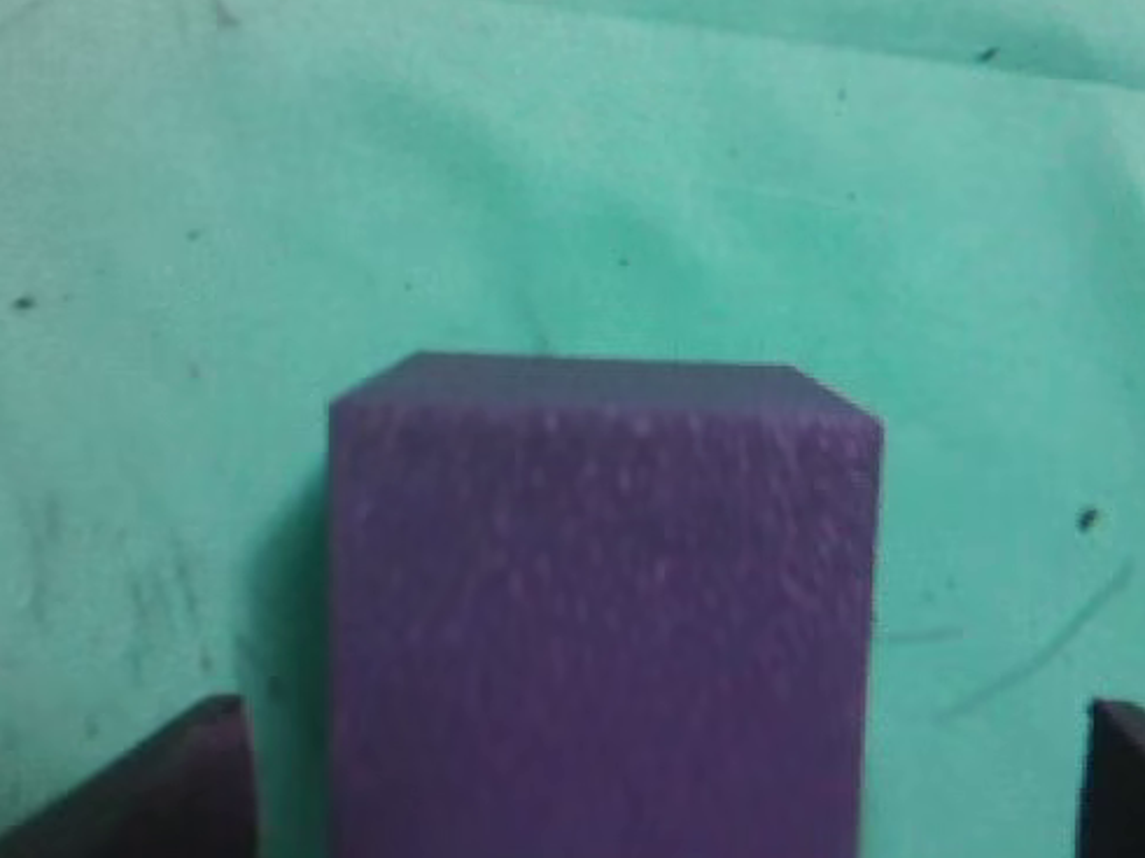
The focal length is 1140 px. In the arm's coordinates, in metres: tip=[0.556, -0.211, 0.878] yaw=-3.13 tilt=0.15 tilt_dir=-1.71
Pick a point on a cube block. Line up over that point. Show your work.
Cube block: pixel (602, 672)
Spot straight below the gripper: (658, 687)
Offset right in the image ≈ -0.006 m
Offset up in the image ≈ 0.002 m
Image right, in the arm's axes = (cos(yaw), sin(yaw)) = (cos(-3.13), sin(-3.13)) = (-1.000, -0.012)
Image up, in the arm's axes = (-sin(yaw), cos(yaw)) = (0.012, -1.000)
Move = offset right * image right + offset up * image up = -0.006 * (-1.000, -0.012) + 0.002 * (0.012, -1.000) = (0.006, -0.002) m
New position = tip + move = (0.556, -0.211) + (0.006, -0.002) = (0.562, -0.213) m
Length of the move = sqrt(0.006^2 + (-0.002)^2) = 0.006 m
Lined up to begin with (within 0.02 m)? 0.006 < 0.02, so yes
